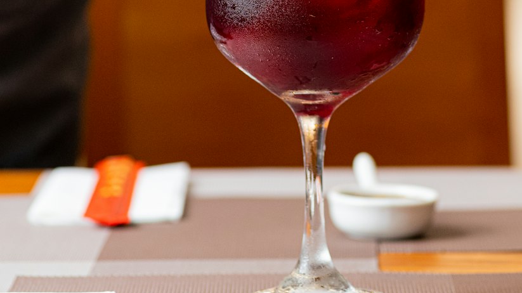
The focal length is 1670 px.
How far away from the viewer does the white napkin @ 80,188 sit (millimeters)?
approximately 1011 mm
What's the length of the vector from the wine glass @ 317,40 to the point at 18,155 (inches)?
approximately 16.5 in
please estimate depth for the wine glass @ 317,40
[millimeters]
approximately 837 mm
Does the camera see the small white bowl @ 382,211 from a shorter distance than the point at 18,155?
yes
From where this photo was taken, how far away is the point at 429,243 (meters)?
approximately 0.926 m
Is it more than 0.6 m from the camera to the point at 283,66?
yes
